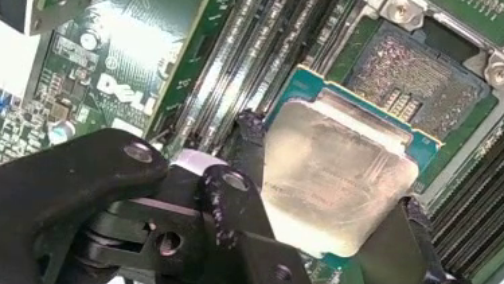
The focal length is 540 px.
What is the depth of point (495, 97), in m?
0.21
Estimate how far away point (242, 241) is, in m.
0.09
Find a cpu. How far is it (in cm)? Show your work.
Location: (338, 174)
Opposite edges: (265, 137), (391, 208)
Size in the image = √((391 − 265)² + (208 − 137)²) = 145 px
Physical size ≈ 4.1 cm
Distance from the camera = focal length × physical size ÷ size in the image = 540 × 4.1 ÷ 145 = 15.3 cm
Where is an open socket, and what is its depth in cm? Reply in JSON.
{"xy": [424, 72], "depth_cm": 20.7}
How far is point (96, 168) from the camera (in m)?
0.09
